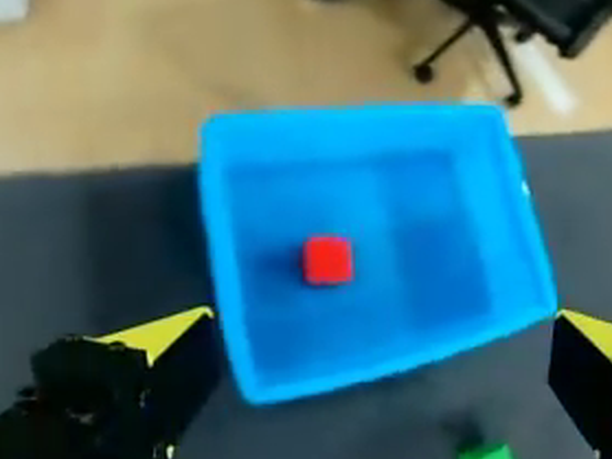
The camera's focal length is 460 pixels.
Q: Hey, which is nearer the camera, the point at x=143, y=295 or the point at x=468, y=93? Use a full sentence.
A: Looking at the point at x=143, y=295 and the point at x=468, y=93, what sits nearer the lens is the point at x=143, y=295.
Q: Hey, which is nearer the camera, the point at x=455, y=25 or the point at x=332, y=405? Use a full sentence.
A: Looking at the point at x=455, y=25 and the point at x=332, y=405, what sits nearer the lens is the point at x=332, y=405.
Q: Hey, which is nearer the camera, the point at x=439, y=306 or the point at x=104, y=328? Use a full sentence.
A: Looking at the point at x=439, y=306 and the point at x=104, y=328, what sits nearer the lens is the point at x=104, y=328.
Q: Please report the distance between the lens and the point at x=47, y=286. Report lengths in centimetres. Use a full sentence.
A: The distance between the lens and the point at x=47, y=286 is 28.7 cm.
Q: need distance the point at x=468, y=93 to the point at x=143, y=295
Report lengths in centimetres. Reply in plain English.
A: Straight-line distance, the point at x=468, y=93 to the point at x=143, y=295: 128.6 cm.
